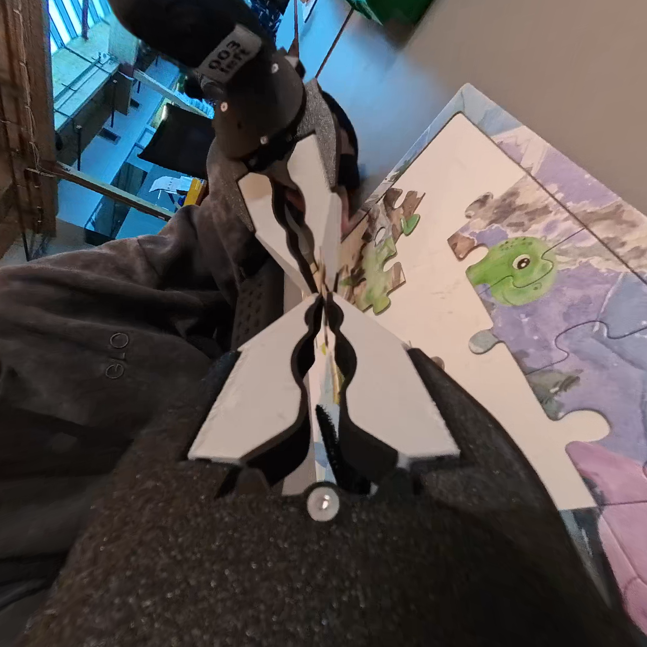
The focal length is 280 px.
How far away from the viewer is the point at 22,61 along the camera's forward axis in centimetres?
355.9

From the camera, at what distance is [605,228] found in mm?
109

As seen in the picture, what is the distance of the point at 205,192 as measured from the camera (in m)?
3.159

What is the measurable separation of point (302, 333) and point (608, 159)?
0.474 ft

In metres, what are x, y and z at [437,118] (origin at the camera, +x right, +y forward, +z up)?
(0.085, 0.209, 0.154)

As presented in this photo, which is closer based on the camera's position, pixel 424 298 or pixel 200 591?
pixel 200 591

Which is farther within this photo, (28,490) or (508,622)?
(28,490)

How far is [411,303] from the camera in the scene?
0.180 m

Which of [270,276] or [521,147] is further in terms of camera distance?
[270,276]

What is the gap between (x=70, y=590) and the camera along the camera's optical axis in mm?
45

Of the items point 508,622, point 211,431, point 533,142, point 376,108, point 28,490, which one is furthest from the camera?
point 28,490

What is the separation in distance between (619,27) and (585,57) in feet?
0.041

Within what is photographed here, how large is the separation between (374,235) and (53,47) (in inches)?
294.19

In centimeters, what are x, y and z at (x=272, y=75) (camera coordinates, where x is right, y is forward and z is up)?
(-3.3, 18.5, 16.3)

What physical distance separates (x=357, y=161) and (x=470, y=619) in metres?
0.333

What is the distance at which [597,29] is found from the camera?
5.22 inches

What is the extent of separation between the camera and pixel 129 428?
401 millimetres

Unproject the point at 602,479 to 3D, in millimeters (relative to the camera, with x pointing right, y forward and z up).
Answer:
(91, 91, -51)

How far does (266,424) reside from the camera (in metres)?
0.071

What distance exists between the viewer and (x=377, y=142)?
274 millimetres

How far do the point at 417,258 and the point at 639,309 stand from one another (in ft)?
0.364

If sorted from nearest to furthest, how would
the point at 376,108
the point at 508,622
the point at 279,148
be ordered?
the point at 508,622 → the point at 279,148 → the point at 376,108

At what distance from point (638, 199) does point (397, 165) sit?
167 mm
